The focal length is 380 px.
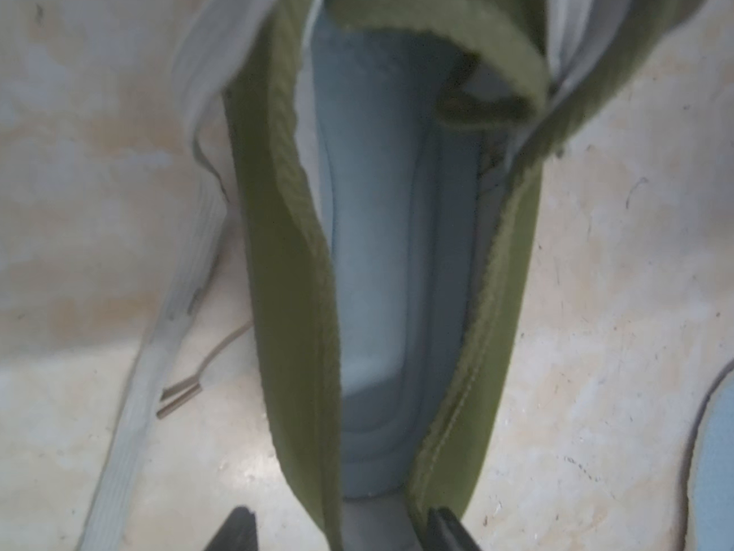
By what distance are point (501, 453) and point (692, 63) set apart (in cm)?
19.4

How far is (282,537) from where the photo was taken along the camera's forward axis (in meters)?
0.151

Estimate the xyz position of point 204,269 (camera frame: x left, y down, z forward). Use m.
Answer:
(0.056, -0.002, 0.126)

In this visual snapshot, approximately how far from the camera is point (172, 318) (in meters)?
0.124

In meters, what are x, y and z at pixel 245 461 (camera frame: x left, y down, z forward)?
(0.048, 0.068, 0.141)

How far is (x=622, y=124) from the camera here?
18.9cm

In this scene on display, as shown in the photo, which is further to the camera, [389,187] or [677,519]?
[677,519]

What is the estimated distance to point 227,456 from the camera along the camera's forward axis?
13.8 centimetres

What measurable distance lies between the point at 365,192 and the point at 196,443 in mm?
106

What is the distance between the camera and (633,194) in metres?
0.198

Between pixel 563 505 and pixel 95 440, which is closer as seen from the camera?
pixel 95 440

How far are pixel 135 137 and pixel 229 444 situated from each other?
105 mm

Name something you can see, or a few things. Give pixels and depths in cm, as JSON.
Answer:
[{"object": "smooth blue-grey insole", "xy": [386, 228], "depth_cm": 13.7}]

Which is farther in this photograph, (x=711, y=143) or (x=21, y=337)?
(x=711, y=143)

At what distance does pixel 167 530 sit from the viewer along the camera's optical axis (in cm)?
13.2

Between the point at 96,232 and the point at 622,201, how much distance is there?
222 mm

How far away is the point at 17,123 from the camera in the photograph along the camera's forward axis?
10.0 centimetres

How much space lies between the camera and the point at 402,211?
0.137 m
